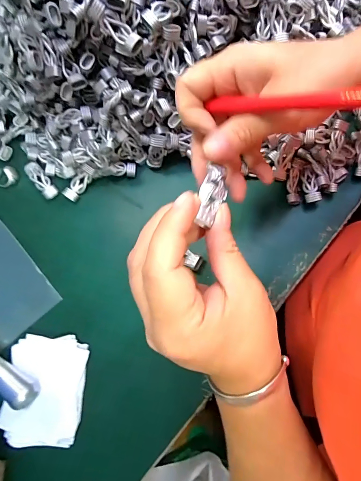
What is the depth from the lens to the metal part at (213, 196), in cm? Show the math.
Edges: (221, 166), (201, 227)
True size across the line of sight: about 4.0 cm
Apparent size = sqrt((221 - 201)^2 + (227 - 166)^2) = 64 px
Focal length: about 310 px
Distance = focal length * true size / apparent size = 310 * 4.0 / 64 = 19.4 cm
